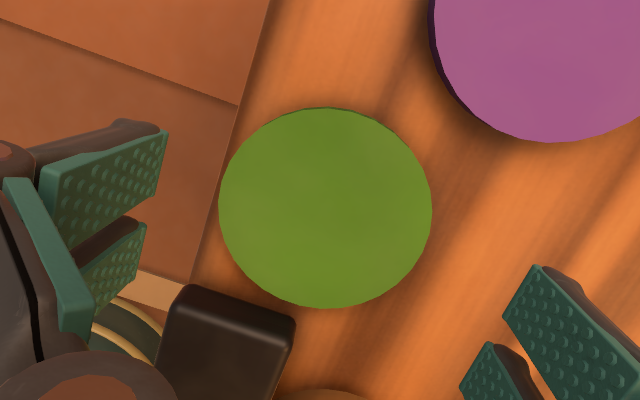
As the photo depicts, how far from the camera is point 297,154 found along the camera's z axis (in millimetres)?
157

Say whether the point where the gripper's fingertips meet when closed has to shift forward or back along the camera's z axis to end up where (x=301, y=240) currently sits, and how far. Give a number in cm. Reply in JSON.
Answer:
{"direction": "forward", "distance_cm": 4.2}

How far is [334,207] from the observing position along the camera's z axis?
0.536 feet

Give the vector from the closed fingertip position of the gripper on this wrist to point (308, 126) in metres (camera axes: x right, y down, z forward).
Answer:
(-0.007, -0.049, 0.026)

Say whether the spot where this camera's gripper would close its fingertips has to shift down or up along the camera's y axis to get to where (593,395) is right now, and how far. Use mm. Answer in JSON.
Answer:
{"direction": "down", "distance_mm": 20}

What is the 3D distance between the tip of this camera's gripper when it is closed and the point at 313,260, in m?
0.04

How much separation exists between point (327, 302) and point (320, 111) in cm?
8.2

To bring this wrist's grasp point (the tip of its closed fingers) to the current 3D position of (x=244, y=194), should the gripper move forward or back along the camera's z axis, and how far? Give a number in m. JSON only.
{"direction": "forward", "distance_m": 0.036}

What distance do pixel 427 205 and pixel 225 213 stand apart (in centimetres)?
8.1

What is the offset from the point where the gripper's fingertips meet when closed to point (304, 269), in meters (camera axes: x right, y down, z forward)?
(-0.009, 0.008, 0.046)

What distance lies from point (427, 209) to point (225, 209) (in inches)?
3.18

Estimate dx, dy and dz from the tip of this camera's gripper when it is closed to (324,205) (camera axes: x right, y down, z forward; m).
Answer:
(-0.001, -0.020, 0.036)

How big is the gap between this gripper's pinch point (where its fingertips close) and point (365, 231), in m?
0.04

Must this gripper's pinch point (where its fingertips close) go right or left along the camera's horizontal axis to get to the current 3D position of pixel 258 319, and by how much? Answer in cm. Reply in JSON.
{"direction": "left", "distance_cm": 2.9}

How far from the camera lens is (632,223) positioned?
6.55 inches

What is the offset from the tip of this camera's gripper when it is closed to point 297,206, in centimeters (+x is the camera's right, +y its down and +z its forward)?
(-1.1, -1.9, 3.7)

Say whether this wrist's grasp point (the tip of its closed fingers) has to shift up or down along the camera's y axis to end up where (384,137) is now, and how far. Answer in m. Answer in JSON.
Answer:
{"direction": "up", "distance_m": 0.045}

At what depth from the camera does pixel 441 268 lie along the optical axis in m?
0.18

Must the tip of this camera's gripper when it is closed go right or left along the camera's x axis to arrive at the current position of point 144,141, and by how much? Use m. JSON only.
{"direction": "left", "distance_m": 0.046}

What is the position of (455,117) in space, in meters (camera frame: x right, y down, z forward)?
(0.052, -0.031, 0.156)
